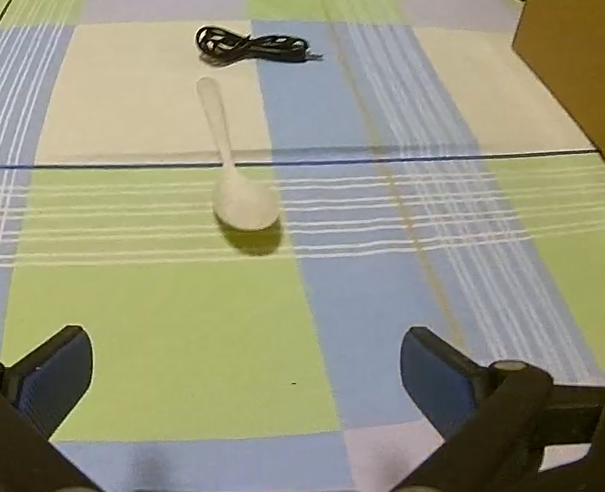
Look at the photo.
Tell me the distance from the viewpoint to the point at column 208, row 358. Answer in cm. Roughly is fine. Digits only. Answer: 26
Which one is farther, camera-wise: the point at column 434, row 70 or the point at column 492, row 350? Answer: point at column 434, row 70
Of the two, the point at column 343, row 49 and the point at column 16, row 167, which one is farther back? Answer: point at column 343, row 49
So how far away from us is the point at column 446, row 281 in this picture, in cm? Roughly is fine. Digits only. Answer: 31
